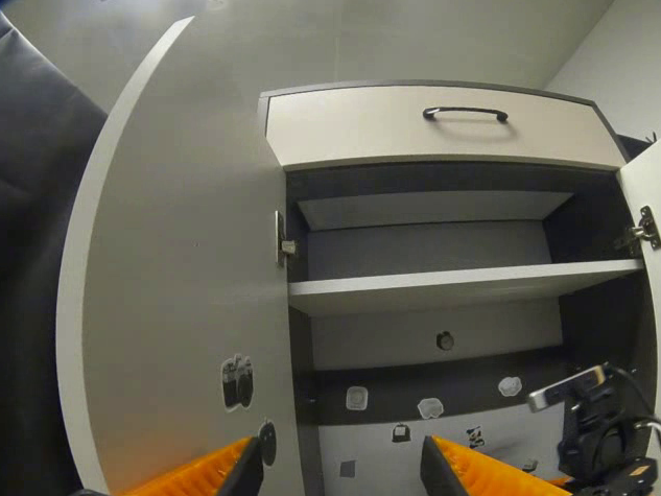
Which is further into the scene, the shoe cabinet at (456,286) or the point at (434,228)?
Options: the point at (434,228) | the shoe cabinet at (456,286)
the point at (434,228)

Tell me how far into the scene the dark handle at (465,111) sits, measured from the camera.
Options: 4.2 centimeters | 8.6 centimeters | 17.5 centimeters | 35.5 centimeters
35.5 centimeters

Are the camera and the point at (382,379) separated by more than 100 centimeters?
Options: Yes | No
No

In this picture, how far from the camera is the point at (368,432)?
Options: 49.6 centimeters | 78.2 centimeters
49.6 centimeters

